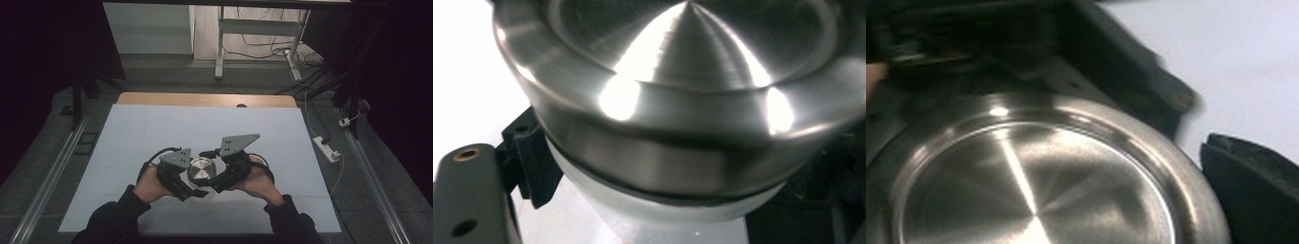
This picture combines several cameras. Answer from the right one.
Input: I need to know which of the lid at pixel (1034, 234) and the surface at (978, 75) is farther from the camera. Use a full sentence.
Output: Ranking the lid at pixel (1034, 234) and the surface at (978, 75) by depth, the farther comes out as the surface at (978, 75).
Input: Nearer to camera: the surface at (1002, 114), or the surface at (940, 61)? Use a full sentence.
Output: Of the surface at (1002, 114) and the surface at (940, 61), nearest the camera position is the surface at (1002, 114).
Input: the surface at (1165, 184) vs the surface at (967, 28), which is further away
Use a full sentence.
Output: Between the surface at (967, 28) and the surface at (1165, 184), the one that lies farther from the camera is the surface at (967, 28).
Input: Is the surface at (999, 33) less than 0.21 m from the camera?
Output: yes
Input: Guess how far the surface at (1156, 5) is from the lens. I need it in meters. Use a full sentence.
Output: Looking through the camera, the surface at (1156, 5) is about 0.522 m away.
Input: Estimate the real-world distance between the surface at (1156, 5) and the lid at pixel (1034, 234). I need it in meters. Use a full sentence.
Output: The 3D distance between the surface at (1156, 5) and the lid at pixel (1034, 234) comes to 0.475 m.
